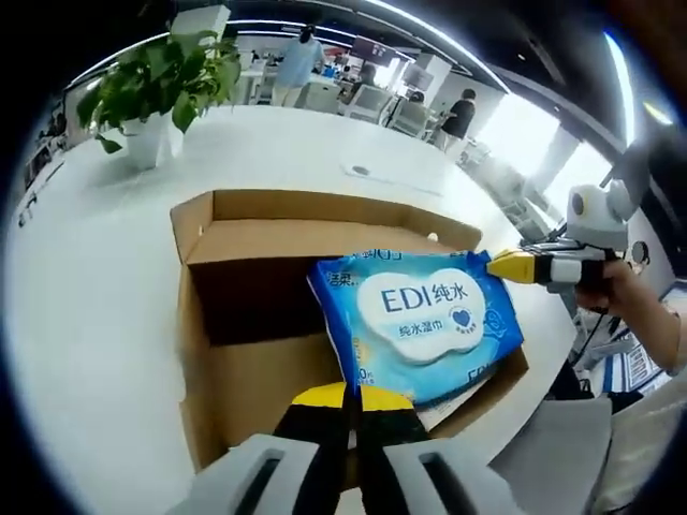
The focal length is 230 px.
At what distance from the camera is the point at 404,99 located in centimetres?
226.4

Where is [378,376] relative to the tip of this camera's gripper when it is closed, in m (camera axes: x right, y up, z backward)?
(0.017, -0.007, -0.002)

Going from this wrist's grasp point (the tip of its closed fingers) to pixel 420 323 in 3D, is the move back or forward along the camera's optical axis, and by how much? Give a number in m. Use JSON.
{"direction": "forward", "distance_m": 0.025}

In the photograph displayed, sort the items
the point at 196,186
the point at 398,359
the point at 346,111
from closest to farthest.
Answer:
the point at 398,359 < the point at 196,186 < the point at 346,111

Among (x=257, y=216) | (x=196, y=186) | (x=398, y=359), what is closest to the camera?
(x=398, y=359)

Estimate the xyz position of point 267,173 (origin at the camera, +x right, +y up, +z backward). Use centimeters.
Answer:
(-16.2, 20.0, -36.8)

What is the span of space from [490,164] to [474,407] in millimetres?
4858

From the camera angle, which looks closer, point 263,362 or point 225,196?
point 263,362

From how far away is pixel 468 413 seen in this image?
0.494 ft

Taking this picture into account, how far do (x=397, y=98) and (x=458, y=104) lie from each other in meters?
0.889

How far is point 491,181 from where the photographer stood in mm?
3621

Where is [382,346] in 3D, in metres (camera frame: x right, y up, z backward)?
(0.018, -0.041, -0.137)

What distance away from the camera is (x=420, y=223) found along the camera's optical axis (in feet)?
1.095

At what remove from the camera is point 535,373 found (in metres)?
0.303

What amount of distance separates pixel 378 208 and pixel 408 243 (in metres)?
0.108

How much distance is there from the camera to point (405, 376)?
0.130 m

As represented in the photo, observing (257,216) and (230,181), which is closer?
(257,216)

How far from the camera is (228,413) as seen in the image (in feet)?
0.480

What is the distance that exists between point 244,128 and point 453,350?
699 millimetres

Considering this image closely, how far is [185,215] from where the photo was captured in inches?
5.09

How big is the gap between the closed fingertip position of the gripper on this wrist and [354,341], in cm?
1.7

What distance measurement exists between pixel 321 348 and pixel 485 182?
15.871ft

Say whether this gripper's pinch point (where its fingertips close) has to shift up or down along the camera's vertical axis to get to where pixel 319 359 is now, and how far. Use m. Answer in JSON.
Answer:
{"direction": "down", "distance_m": 0.027}

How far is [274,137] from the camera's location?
478 mm

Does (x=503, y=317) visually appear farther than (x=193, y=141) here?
No

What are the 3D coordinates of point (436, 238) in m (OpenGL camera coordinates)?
(0.117, 0.059, -0.305)

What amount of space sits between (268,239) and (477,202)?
757 mm
